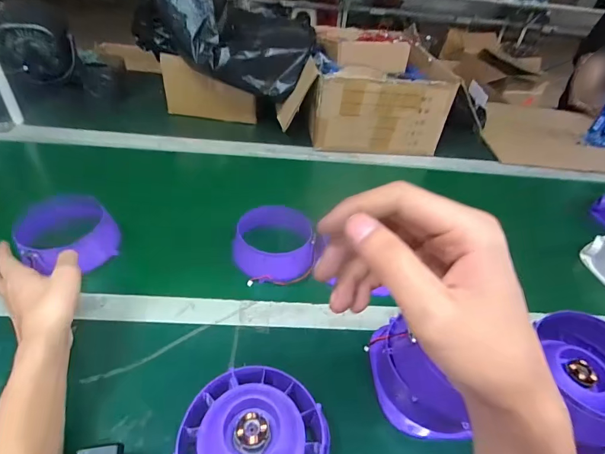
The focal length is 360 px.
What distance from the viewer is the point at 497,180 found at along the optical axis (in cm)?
80.7

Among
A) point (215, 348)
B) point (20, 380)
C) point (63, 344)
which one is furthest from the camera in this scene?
point (215, 348)

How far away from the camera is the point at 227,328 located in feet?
1.500

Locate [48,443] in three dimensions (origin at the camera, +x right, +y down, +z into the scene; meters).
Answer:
(-0.205, 0.175, 0.291)

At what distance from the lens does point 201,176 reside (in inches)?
42.97

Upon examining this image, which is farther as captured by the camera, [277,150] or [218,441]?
[277,150]

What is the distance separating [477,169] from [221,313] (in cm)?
66.9

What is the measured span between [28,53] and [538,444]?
43.49 inches

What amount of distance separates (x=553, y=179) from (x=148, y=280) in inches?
44.18

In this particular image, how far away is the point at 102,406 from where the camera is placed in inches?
14.48

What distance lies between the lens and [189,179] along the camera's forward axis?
3.566ft

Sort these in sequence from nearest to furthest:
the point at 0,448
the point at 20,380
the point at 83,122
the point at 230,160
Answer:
the point at 0,448
the point at 20,380
the point at 83,122
the point at 230,160

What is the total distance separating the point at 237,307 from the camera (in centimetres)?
48.4

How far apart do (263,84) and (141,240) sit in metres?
0.643

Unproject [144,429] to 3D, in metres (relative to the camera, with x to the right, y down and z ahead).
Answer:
(-0.159, 0.204, 0.361)

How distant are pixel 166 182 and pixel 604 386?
41.45 inches

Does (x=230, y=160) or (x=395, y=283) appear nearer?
(x=395, y=283)

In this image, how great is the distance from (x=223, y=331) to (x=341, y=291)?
0.294 meters

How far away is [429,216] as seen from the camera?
0.563ft

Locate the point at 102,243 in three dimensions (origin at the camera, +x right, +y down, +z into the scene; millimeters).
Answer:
(-288, 23, 518)

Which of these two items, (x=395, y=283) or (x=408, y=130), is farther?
(x=408, y=130)

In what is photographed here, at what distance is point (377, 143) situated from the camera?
0.801 meters

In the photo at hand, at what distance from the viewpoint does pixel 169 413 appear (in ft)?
1.236
